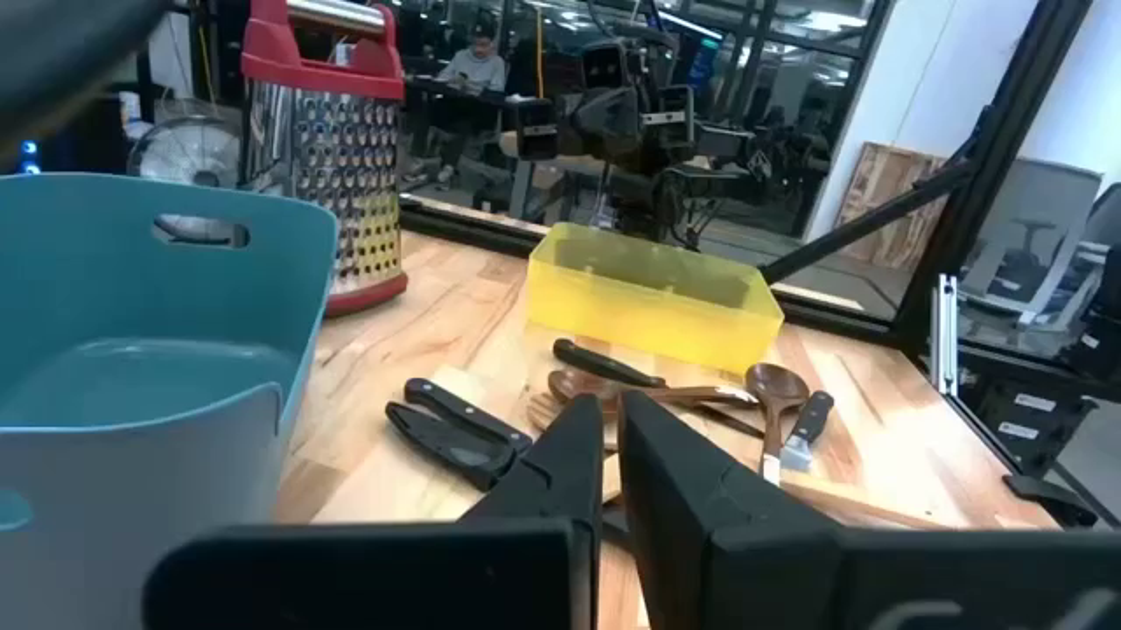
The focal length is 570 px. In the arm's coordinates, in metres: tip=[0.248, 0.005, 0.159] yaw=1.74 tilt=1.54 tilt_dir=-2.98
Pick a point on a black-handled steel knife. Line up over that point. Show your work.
Black-handled steel knife: pixel (796, 455)
Spot straight below the gripper: below the picture
Error right in the picture ≈ 0.200 m
Error up in the picture ≈ 0.265 m
Picture right, in the arm's axes = (cos(yaw), sin(yaw)) = (cos(1.74), sin(1.74)) = (-0.168, 0.986)
Picture up, in the arm's axes = (-sin(yaw), cos(yaw)) = (-0.986, -0.168)
Move = error right × picture right + error up × picture up = 0.200 × (-0.168, 0.986) + 0.265 × (-0.986, -0.168) = (-0.295, 0.153) m
New position = tip + move = (0.248, 0.005) + (-0.295, 0.153) = (-0.047, 0.158) m
Distance to move = √((-0.295)² + 0.153²) = 0.332 m
Lined up already (within 0.02 m)? 0.332 ≥ 0.02, so no
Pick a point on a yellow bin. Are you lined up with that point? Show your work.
Yellow bin: pixel (668, 300)
Spot straight below the gripper: below the picture
Error right in the picture ≈ 0.111 m
Error up in the picture ≈ 0.420 m
Picture right, in the arm's axes = (cos(yaw), sin(yaw)) = (cos(1.74), sin(1.74)) = (-0.168, 0.986)
Picture up, in the arm's axes = (-sin(yaw), cos(yaw)) = (-0.986, -0.168)
Move = error right × picture right + error up × picture up = 0.111 × (-0.168, 0.986) + 0.420 × (-0.986, -0.168) = (-0.433, 0.039) m
New position = tip + move = (0.248, 0.005) + (-0.433, 0.039) = (-0.185, 0.044) m
Distance to move = √((-0.433)² + 0.039²) = 0.435 m
Lined up (within 0.02 m)? 0.435 ≥ 0.02, so no
